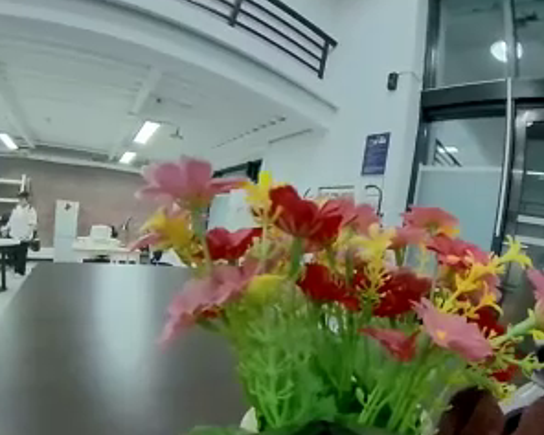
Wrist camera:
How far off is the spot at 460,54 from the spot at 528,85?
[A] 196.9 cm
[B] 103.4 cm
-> [B]
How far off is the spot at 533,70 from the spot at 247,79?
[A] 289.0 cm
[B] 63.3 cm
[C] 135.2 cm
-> [A]
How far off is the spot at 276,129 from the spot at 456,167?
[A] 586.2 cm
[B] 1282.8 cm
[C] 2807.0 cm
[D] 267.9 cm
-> [D]
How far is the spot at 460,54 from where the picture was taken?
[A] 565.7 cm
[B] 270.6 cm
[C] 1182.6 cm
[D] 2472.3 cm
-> [B]
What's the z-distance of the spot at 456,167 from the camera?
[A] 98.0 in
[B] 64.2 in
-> [A]
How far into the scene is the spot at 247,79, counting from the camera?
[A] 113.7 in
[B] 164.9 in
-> [A]
